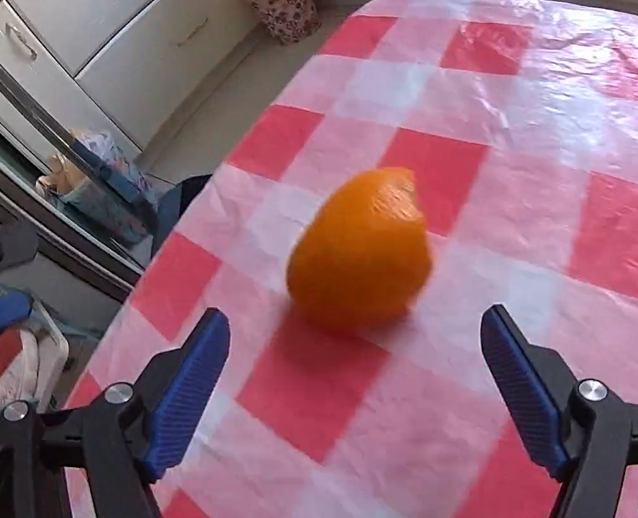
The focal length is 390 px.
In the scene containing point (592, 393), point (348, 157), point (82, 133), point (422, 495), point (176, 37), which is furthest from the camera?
point (176, 37)

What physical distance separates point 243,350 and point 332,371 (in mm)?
48

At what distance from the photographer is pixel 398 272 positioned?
5.83 inches

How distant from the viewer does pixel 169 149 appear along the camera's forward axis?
1180 millimetres

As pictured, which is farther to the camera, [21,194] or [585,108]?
[21,194]

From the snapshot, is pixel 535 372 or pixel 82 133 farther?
pixel 82 133

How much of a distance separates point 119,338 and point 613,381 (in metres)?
0.26

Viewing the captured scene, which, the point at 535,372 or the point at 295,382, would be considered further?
the point at 295,382

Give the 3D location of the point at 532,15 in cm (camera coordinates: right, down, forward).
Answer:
(14.8, -16.8, 20.5)

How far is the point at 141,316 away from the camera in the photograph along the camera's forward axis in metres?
0.23

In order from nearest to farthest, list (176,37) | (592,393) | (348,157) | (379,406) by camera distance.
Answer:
1. (592,393)
2. (379,406)
3. (348,157)
4. (176,37)

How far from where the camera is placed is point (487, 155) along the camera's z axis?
0.18 meters

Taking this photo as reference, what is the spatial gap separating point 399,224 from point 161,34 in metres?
1.19

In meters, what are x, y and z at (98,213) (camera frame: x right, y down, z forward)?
(-0.541, -0.095, 0.849)

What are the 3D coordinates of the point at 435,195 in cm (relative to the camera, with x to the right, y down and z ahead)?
(5.6, -3.0, 18.0)

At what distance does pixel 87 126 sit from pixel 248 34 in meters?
0.67

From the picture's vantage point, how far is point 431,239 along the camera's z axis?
0.562 feet

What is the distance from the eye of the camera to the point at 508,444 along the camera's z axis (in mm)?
119

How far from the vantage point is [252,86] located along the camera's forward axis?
1152mm

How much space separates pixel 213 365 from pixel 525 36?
0.26 meters

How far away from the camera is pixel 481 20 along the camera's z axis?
0.732 feet

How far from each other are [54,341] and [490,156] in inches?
20.50

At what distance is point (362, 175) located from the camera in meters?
0.17
